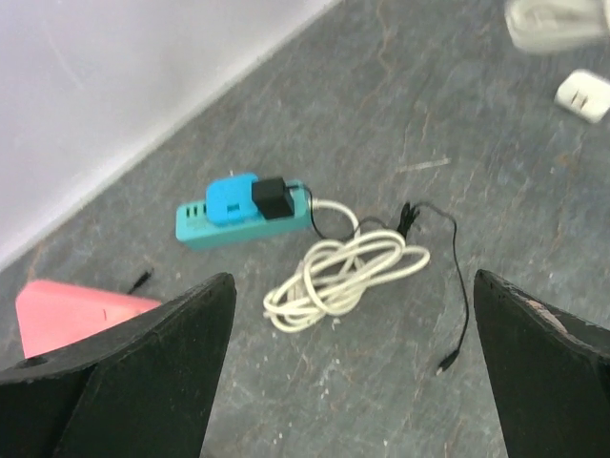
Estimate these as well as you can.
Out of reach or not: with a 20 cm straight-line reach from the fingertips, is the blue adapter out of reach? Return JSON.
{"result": true}
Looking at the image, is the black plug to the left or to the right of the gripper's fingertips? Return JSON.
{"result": "left"}
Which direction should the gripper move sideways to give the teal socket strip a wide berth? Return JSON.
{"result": "right"}
